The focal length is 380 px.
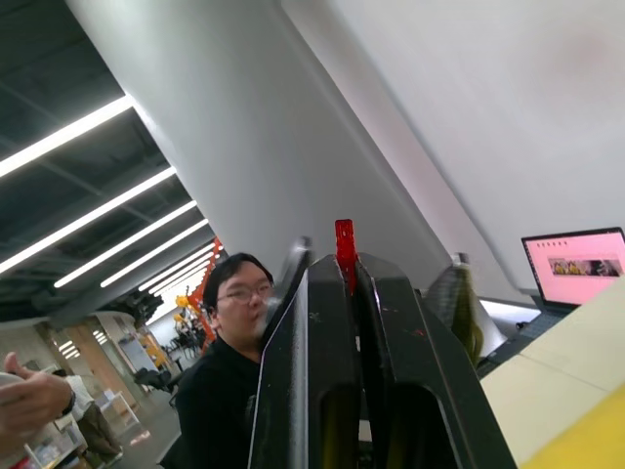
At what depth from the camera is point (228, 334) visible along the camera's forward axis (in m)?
0.924

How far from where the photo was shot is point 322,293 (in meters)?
0.071

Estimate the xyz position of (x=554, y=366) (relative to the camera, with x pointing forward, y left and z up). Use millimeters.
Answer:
(567, -363, -203)

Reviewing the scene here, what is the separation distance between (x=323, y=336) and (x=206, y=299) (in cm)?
95.1

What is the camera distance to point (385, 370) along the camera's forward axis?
0.060 meters

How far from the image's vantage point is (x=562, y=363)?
0.560m

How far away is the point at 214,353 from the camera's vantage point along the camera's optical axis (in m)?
0.919

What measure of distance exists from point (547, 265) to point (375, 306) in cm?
121.4

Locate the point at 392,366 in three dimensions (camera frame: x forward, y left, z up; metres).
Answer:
(0.060, -0.012, -0.021)

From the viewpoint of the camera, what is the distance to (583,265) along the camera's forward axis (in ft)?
3.163

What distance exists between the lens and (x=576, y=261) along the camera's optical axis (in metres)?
0.982

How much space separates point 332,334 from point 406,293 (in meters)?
0.018

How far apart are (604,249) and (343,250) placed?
3.420ft

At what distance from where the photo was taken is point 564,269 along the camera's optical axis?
40.60 inches

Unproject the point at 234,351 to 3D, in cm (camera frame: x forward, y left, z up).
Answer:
(92.0, 18.7, -28.7)

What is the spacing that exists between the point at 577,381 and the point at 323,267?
580mm

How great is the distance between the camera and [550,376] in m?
0.549
